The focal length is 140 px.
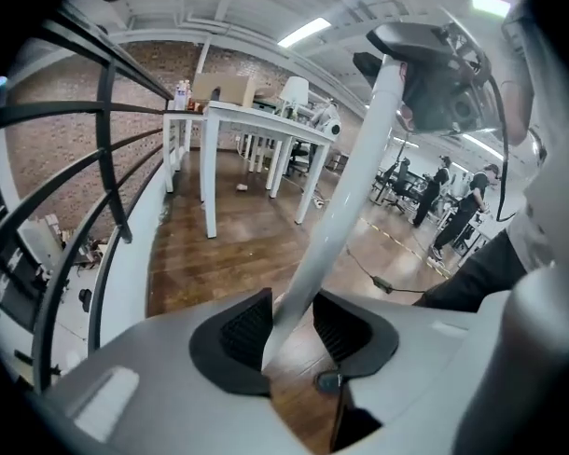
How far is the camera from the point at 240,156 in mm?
3028

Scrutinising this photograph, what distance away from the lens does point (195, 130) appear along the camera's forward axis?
2.437 meters

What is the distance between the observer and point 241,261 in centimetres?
80.1

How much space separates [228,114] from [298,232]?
952 millimetres

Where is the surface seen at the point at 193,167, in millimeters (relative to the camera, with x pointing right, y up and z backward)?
(-1401, 912, -1844)

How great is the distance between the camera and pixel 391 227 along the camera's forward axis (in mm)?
1878

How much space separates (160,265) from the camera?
61.6cm

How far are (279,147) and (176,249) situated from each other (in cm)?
138.8

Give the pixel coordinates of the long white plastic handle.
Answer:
[349,192]

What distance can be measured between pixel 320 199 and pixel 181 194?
1.728 meters

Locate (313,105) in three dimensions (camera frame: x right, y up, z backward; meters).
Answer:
(0.837, 3.546, -3.241)

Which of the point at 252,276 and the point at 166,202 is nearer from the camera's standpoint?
the point at 252,276

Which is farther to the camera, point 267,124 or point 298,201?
point 298,201

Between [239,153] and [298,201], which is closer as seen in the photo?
[298,201]

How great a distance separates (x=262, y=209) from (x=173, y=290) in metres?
0.983

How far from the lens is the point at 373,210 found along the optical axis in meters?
2.319

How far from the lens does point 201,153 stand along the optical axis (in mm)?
947

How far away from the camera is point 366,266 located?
3.377 ft
